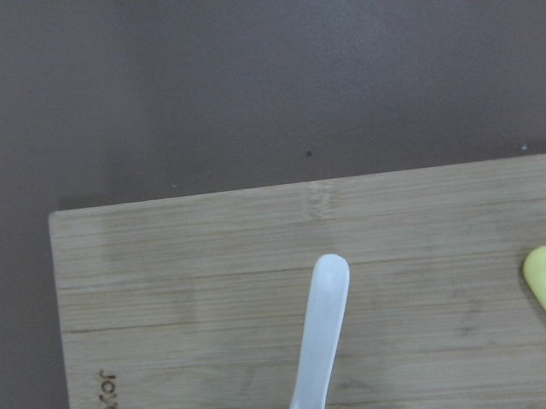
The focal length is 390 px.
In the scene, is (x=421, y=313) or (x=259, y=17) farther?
(x=259, y=17)

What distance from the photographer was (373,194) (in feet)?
0.623

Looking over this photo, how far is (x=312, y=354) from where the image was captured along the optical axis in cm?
18.0

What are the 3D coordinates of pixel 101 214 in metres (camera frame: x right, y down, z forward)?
(-0.092, 0.006, 0.210)

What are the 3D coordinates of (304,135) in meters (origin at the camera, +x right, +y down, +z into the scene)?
(0.016, -0.036, 0.208)

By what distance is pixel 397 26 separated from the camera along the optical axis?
201 millimetres

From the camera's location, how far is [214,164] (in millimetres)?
215

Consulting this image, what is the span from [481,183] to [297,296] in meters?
0.102

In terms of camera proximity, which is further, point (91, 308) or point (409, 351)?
point (91, 308)

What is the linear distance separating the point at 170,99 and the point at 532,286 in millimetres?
201

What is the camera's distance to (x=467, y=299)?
185mm

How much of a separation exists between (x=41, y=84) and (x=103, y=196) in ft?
0.242

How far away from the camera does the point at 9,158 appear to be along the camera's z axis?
0.739ft

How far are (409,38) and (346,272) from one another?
0.122 metres

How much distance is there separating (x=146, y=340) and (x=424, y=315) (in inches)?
5.54

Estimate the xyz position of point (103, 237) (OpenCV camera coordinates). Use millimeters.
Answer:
(-90, 18, 209)

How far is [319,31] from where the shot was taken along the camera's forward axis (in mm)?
206

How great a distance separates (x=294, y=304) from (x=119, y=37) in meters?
0.173

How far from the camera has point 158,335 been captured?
0.205 meters

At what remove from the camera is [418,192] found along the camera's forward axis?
18.7 centimetres

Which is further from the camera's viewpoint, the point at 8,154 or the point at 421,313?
the point at 8,154
